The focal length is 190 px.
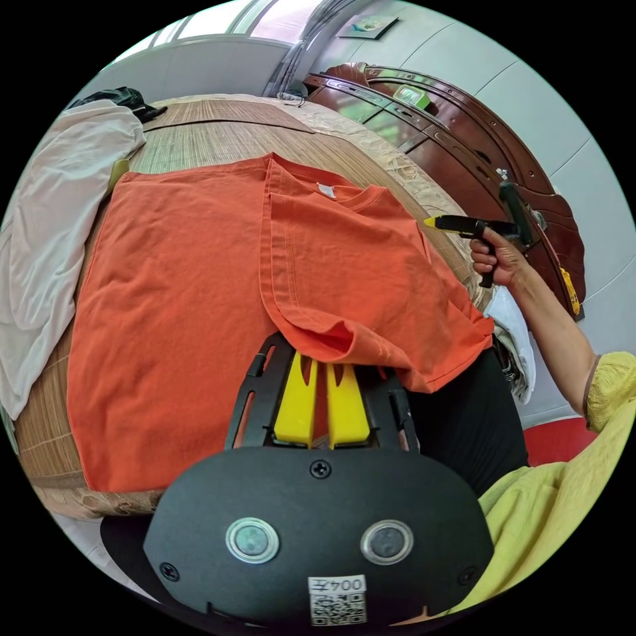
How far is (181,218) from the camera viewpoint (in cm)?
16.1

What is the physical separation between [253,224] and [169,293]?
0.123m

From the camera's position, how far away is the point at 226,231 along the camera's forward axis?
177mm

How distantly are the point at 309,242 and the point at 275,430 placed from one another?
7.59 inches

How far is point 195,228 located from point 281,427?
0.704ft

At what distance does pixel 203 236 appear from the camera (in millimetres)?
164

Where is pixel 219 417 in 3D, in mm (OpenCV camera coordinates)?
(-72, 68, 114)

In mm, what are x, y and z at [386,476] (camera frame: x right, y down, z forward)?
(20, 45, 42)

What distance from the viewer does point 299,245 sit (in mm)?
196

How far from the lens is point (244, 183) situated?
0.222m

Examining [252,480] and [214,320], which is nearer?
[252,480]

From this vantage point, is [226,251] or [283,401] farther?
[226,251]

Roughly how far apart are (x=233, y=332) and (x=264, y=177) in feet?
0.850

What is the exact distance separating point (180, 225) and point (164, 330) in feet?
0.412

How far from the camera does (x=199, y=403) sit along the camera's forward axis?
11.1 centimetres

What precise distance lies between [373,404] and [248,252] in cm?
17.7

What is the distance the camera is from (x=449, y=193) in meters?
0.544

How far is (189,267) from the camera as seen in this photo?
14.6 cm

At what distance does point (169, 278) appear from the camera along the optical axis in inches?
5.33

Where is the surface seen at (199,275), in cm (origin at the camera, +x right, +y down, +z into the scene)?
(-11.0, -4.4, 14.8)

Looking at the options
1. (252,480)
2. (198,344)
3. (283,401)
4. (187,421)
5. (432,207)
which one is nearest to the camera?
(252,480)

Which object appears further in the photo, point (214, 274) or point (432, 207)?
point (432, 207)

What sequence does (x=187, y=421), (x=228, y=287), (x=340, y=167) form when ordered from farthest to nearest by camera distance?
(x=340, y=167), (x=228, y=287), (x=187, y=421)
